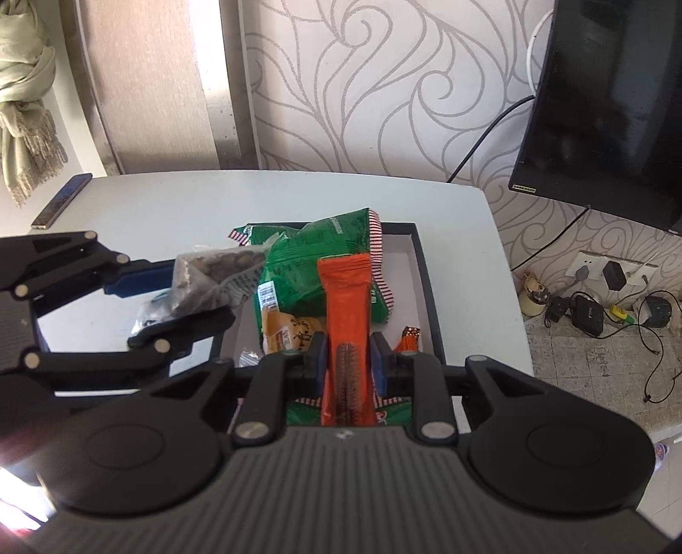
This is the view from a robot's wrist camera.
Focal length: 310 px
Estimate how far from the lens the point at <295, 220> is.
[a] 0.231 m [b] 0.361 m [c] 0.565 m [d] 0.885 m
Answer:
b
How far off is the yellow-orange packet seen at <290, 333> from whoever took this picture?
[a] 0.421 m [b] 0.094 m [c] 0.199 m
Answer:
c
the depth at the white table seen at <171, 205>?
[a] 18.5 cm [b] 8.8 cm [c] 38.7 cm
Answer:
c
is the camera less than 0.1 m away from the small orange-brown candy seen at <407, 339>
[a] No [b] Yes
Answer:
a
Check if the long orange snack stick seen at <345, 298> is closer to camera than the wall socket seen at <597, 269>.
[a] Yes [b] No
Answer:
a
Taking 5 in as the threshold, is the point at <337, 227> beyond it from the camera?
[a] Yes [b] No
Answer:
a
